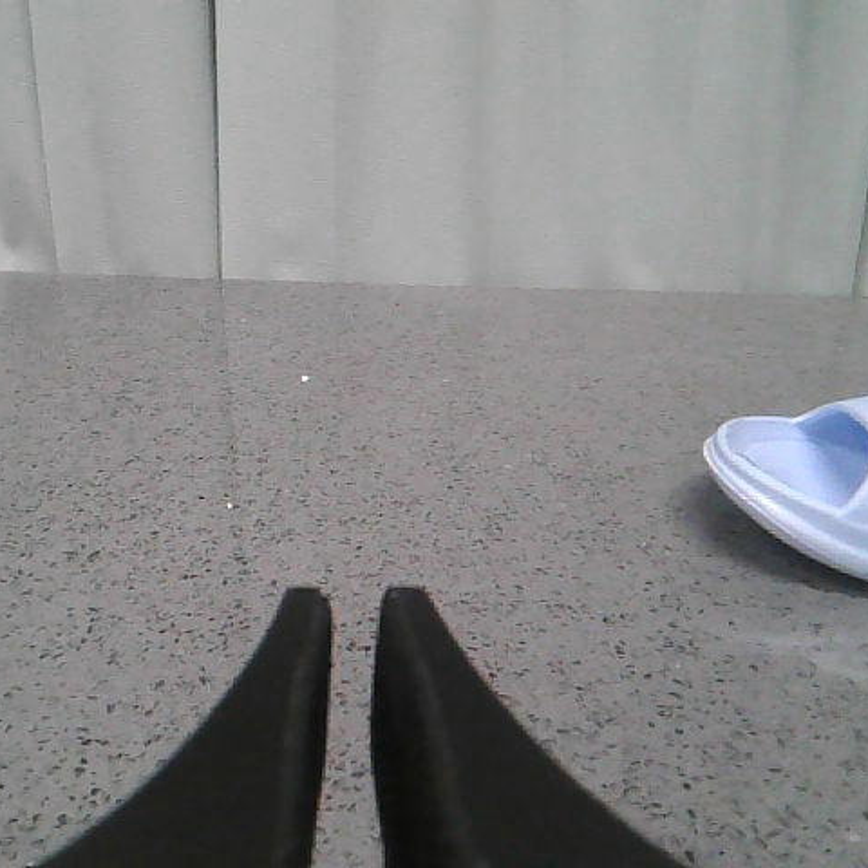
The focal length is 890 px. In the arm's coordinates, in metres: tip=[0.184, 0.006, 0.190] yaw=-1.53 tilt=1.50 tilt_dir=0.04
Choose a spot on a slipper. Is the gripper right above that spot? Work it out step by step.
Slipper: pixel (836, 478)
Spot straight below the gripper: below the picture
Offset right in the picture ≈ 0.165 m
Offset up in the picture ≈ 0.171 m
Picture right, in the arm's axes = (cos(yaw), sin(yaw)) = (cos(-1.53), sin(-1.53)) = (0.041, -0.999)
Picture up, in the arm's axes = (-sin(yaw), cos(yaw)) = (0.999, 0.041)
Move = offset right × picture right + offset up × picture up = 0.165 × (0.041, -0.999) + 0.171 × (0.999, 0.041) = (0.178, -0.158) m
New position = tip + move = (0.184, 0.006) + (0.178, -0.158) = (0.362, -0.152) m
Distance to move = √(0.178² + (-0.158)²) = 0.238 m
Lined up (within 0.02 m)? 0.238 ≥ 0.02, so no
